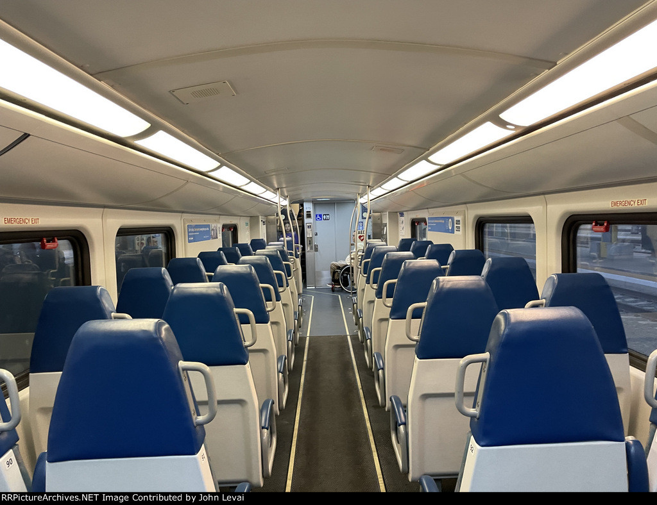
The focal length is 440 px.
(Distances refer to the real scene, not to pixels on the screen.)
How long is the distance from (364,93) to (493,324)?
172cm

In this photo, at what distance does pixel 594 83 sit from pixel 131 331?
2119 mm

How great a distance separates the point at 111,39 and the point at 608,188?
3572 millimetres

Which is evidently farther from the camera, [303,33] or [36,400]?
[36,400]

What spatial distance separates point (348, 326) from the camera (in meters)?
8.37

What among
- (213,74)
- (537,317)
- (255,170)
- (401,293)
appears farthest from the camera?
(255,170)

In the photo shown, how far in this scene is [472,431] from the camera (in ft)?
4.83

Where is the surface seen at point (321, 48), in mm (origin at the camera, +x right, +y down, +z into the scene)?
(-33, -911, 1982)

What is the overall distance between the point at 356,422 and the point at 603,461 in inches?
122

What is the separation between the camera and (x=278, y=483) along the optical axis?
131 inches

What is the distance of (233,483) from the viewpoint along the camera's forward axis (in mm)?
2740

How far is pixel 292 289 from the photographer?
7492 millimetres

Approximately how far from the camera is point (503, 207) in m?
5.68

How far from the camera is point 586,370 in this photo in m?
1.36

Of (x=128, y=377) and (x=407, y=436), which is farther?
(x=407, y=436)

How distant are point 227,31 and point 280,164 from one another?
3.79m

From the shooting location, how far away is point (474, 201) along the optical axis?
673cm

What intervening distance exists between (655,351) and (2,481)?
2367mm

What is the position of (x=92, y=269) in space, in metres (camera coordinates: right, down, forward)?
(-2.29, 0.16, 4.31)

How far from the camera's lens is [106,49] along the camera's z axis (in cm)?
176

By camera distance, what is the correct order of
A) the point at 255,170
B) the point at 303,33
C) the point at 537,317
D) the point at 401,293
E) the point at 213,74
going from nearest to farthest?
the point at 537,317, the point at 303,33, the point at 213,74, the point at 401,293, the point at 255,170

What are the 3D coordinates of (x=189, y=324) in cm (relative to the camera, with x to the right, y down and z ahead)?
(-77, 40, 247)

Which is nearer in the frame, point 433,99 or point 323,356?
point 433,99
